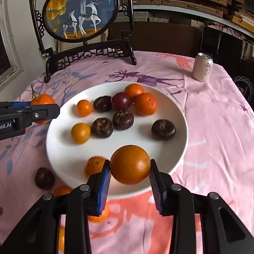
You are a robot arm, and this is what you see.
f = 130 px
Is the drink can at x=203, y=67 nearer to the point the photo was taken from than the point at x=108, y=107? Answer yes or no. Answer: no
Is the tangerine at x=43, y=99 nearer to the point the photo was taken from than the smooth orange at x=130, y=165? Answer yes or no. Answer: no
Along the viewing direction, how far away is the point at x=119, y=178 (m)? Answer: 0.102 m.
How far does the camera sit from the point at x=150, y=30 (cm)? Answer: I'd estimate 86.2 cm.
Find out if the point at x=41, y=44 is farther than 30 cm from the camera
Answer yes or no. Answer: yes
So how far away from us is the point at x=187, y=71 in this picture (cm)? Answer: I'd say 40.7 cm.
